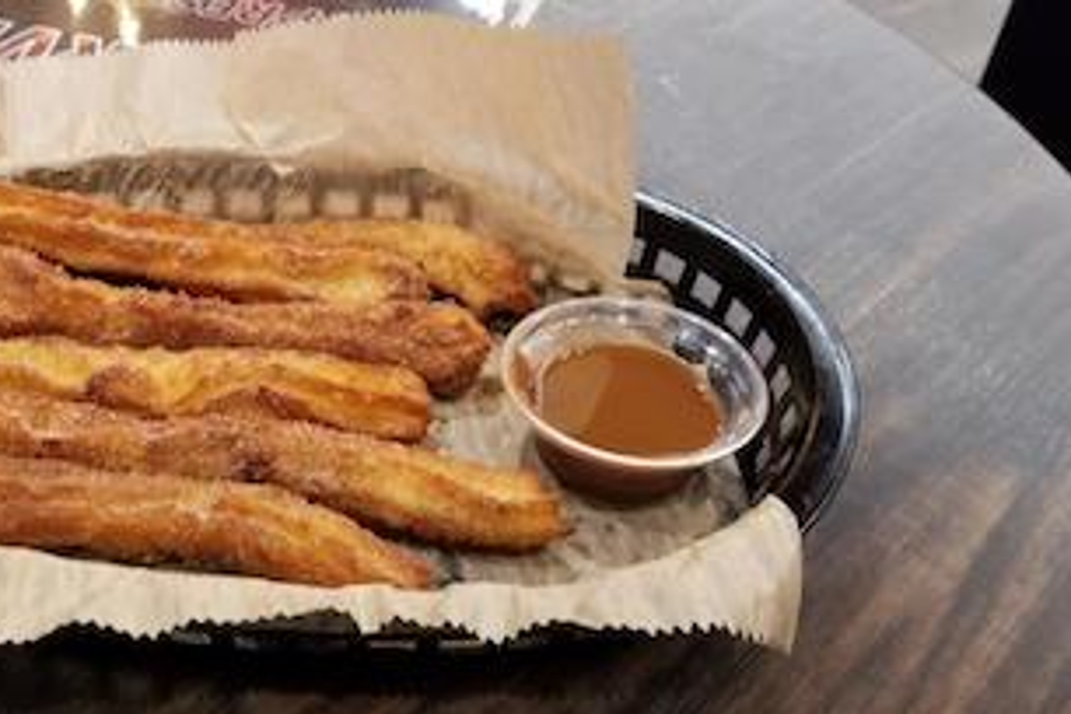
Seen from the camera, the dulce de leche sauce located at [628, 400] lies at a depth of 60.4 centimetres.
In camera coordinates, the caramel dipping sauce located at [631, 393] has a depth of 60.6 centimetres.
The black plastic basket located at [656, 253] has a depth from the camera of 64.9 centimetres.
